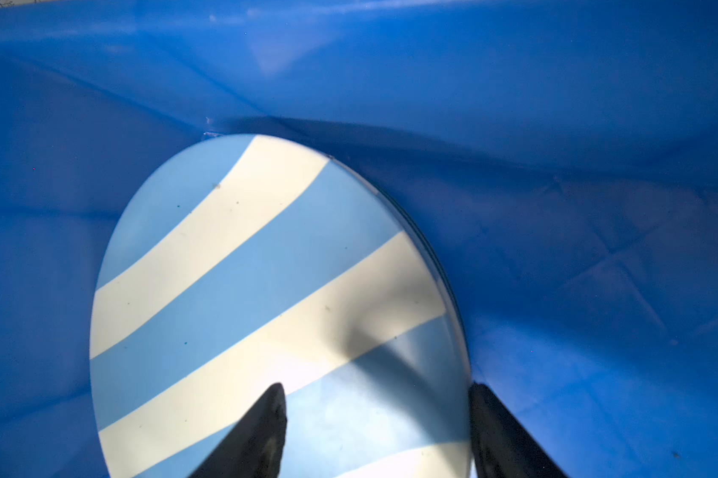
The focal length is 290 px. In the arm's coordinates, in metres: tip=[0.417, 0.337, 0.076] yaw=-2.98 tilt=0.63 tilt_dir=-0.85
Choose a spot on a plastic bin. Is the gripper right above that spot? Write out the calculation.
Plastic bin: pixel (605, 99)
Going straight down, the gripper lands at: (386, 386)
Error right in the picture ~ 0.063 m
Error up in the picture ~ 0.079 m
Picture right, in the arm's axes = (cos(yaw), sin(yaw)) = (cos(-2.98), sin(-2.98)) = (-0.987, -0.161)
Picture up, in the arm's axes = (-sin(yaw), cos(yaw)) = (0.161, -0.987)
Move = error right * picture right + error up * picture up = 0.063 * (-0.987, -0.161) + 0.079 * (0.161, -0.987) = (-0.049, -0.088) m
Goal = tip + move = (0.417, 0.337) + (-0.049, -0.088) = (0.368, 0.249) m
Length of the move = sqrt((-0.049)**2 + (-0.088)**2) = 0.101 m
Lined up (within 0.02 m)? 0.101 >= 0.02, so no
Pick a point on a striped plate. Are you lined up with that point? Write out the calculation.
Striped plate: pixel (258, 297)
Going straight down, the gripper lands at: (386, 386)
Error right in the picture ~ -0.059 m
Error up in the picture ~ 0.027 m
Picture right, in the arm's axes = (cos(yaw), sin(yaw)) = (cos(-2.98), sin(-2.98)) = (-0.987, -0.161)
Picture up, in the arm's axes = (-sin(yaw), cos(yaw)) = (0.161, -0.987)
Move = error right * picture right + error up * picture up = -0.059 * (-0.987, -0.161) + 0.027 * (0.161, -0.987) = (0.063, -0.017) m
Goal = tip + move = (0.417, 0.337) + (0.063, -0.017) = (0.480, 0.320) m
Length of the move = sqrt(0.063**2 + (-0.017)**2) = 0.065 m
Lined up (within 0.02 m)? 0.065 >= 0.02, so no
